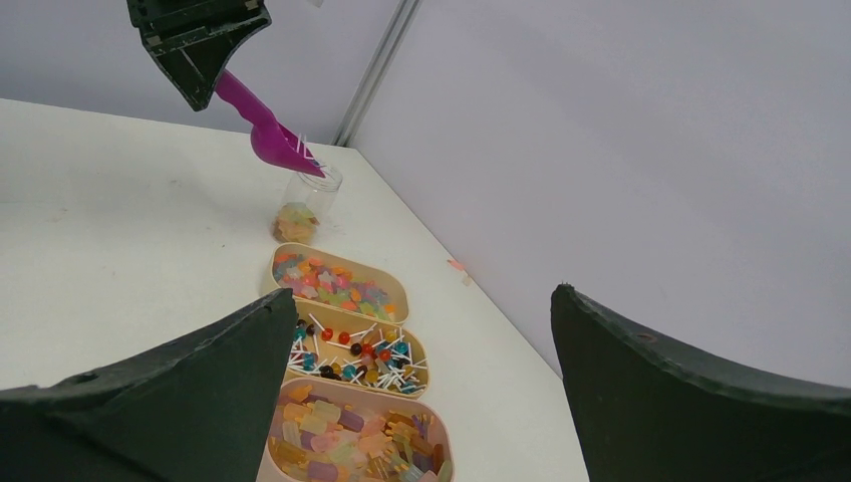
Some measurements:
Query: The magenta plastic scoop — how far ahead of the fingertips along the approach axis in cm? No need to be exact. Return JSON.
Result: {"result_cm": 31}
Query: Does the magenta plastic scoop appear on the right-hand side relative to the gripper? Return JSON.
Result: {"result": false}
